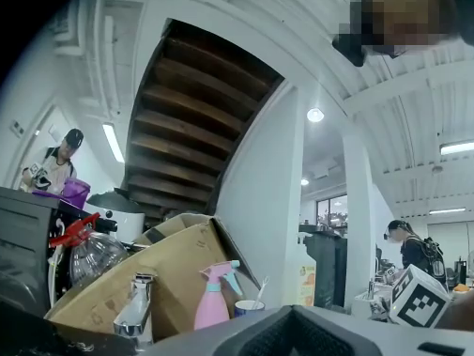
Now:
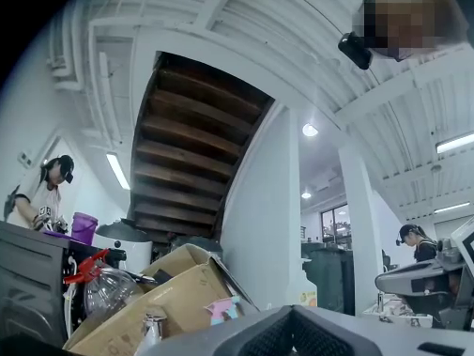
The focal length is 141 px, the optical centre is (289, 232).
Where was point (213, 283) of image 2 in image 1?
[212, 245]
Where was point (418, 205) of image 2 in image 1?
[414, 203]
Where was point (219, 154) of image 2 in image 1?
[220, 129]
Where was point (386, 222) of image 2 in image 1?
[381, 216]
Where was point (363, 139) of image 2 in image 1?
[369, 130]
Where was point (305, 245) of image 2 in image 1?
[303, 227]
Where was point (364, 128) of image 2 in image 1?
[371, 119]
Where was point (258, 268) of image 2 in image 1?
[253, 246]
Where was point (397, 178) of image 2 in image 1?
[397, 174]
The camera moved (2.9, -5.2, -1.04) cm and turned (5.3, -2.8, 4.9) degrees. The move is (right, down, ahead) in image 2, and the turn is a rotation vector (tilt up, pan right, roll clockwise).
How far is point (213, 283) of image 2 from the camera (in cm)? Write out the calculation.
In image 1: (212, 245)
Lens distortion: too large to triangulate
Estimated depth ≈ 30.9 cm
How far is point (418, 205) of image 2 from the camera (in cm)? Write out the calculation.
In image 1: (414, 203)
Lens distortion: too large to triangulate
Estimated depth ≈ 332.4 cm
